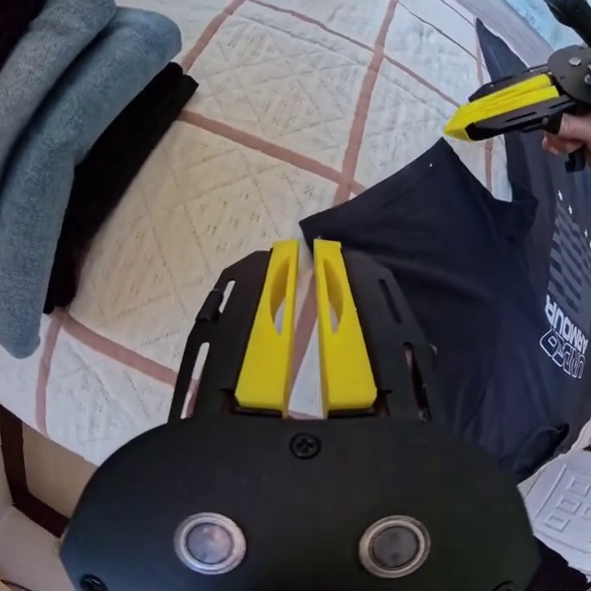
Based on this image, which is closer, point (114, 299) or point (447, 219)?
point (114, 299)

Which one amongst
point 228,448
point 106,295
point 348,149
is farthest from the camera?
point 348,149

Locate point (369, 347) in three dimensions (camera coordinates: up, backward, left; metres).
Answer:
(-0.017, -0.079, -0.023)

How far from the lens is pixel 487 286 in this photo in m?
0.239

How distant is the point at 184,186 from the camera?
0.182 metres

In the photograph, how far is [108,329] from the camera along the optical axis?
17.1cm

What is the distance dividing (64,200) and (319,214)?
18.8cm

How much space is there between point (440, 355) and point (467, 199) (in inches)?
6.72

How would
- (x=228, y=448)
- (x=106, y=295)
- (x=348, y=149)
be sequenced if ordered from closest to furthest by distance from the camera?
(x=228, y=448)
(x=106, y=295)
(x=348, y=149)

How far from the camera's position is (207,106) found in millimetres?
182

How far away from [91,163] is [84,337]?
0.437 ft

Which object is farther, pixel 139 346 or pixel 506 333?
pixel 506 333

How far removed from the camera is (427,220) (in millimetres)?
228

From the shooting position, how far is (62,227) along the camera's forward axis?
0.135 metres

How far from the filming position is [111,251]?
0.170 m

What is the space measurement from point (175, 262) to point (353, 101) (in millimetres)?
234

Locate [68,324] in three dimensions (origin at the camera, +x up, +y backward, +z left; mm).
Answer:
(-33, -163, 182)

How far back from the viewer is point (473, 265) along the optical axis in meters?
0.236

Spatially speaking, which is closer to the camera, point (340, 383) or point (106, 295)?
point (340, 383)

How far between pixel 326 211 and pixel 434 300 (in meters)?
0.133

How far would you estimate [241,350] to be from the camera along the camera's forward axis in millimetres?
77

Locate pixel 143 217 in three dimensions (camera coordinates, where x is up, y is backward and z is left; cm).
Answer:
(5.7, -17.5, 12.0)

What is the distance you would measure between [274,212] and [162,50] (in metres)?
0.148
